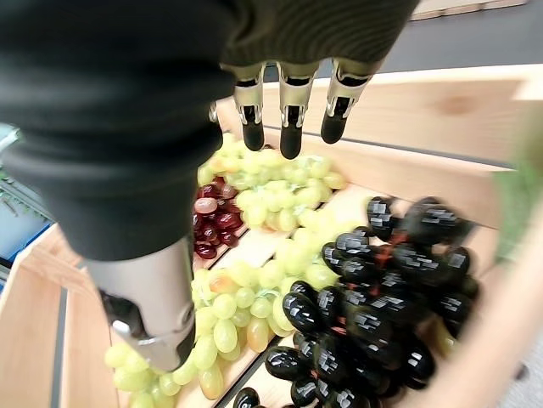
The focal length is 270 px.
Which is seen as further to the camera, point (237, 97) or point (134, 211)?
point (237, 97)

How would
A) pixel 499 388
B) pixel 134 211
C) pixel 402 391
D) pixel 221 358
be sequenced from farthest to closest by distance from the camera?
pixel 221 358 > pixel 402 391 > pixel 499 388 > pixel 134 211

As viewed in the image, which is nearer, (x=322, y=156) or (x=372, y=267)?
(x=372, y=267)

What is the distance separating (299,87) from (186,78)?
100 millimetres

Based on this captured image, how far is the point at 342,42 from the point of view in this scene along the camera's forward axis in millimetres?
67

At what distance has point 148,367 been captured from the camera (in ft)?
0.852

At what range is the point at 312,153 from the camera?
0.375 meters

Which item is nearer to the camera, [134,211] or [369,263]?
[134,211]

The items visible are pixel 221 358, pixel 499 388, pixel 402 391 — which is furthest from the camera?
pixel 221 358

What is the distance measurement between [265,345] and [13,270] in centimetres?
34.4

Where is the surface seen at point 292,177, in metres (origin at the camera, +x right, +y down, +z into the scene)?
(0.046, -0.054, 0.364)

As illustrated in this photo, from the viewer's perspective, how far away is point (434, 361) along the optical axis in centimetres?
16.4

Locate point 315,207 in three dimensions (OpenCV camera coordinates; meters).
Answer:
(0.073, -0.012, 0.344)

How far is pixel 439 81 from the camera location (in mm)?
195

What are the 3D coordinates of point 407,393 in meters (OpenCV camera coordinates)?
(0.095, 0.112, 0.171)

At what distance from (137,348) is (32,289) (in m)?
0.347

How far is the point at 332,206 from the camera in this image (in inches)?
13.53

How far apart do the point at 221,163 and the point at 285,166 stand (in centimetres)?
10.1

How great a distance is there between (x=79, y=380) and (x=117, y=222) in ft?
1.016

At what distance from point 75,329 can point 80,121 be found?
0.385 meters

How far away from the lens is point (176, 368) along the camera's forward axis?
0.107 m

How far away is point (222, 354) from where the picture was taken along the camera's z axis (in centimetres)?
25.8

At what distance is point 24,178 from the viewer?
0.053 meters
